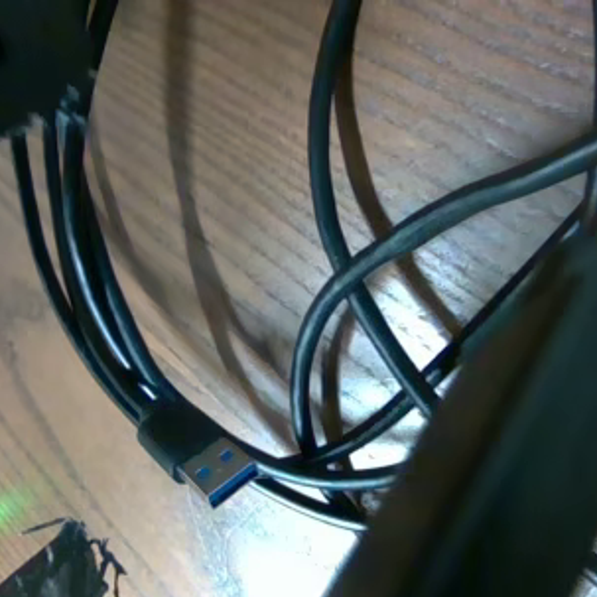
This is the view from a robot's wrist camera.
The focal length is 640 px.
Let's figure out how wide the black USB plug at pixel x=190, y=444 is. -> 1.4 centimeters
